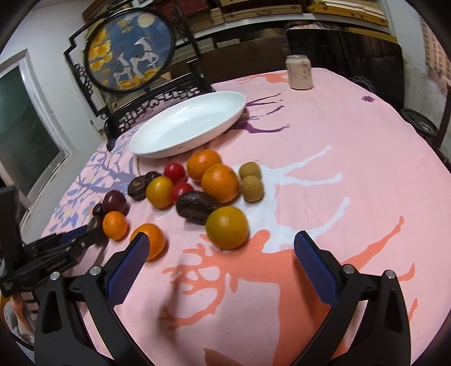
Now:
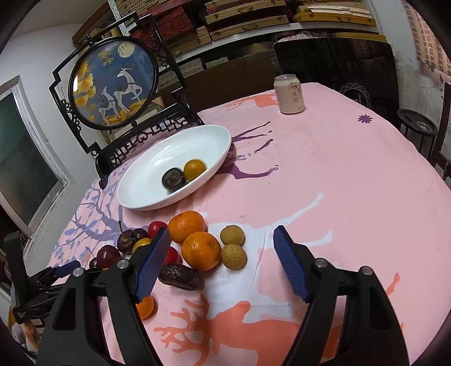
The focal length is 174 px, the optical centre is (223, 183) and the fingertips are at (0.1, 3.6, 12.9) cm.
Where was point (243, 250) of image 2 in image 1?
[261, 183]
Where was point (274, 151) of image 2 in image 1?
[285, 114]
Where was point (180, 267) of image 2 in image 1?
[201, 192]
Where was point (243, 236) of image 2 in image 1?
[261, 172]
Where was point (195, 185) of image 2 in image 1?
[211, 133]
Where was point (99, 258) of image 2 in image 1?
[104, 203]
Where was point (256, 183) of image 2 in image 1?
[270, 137]
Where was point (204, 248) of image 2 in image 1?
[225, 176]
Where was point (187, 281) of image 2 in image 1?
[207, 206]
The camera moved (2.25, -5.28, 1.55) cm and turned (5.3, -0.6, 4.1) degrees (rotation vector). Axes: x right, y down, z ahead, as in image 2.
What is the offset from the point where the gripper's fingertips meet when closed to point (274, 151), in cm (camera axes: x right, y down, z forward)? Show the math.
Match in image 1: (285, 114)
Lens distortion: too large to triangulate
Estimated depth: about 27.7 cm
Right of the camera: about 8.5 cm
Down from the camera: about -5.4 cm
Offset = (right, down, depth) - fingertips = (8.5, -5.4, 27.7) - (0.1, 3.6, 12.9) = (8.4, -9.0, 14.8) cm
Would closing now pinch that exact spot? no
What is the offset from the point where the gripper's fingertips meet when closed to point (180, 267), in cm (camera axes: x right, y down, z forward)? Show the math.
Match in image 1: (201, 192)
Lens distortion: too large to triangulate
Estimated depth: about 14.5 cm
Right of the camera: about -4.0 cm
Down from the camera: about 7.8 cm
Offset = (right, down, depth) - fingertips = (-4.0, 7.8, 14.5) - (0.1, 3.6, 12.9) = (-4.1, 4.2, 1.6) cm
Would closing now pinch that exact spot? no
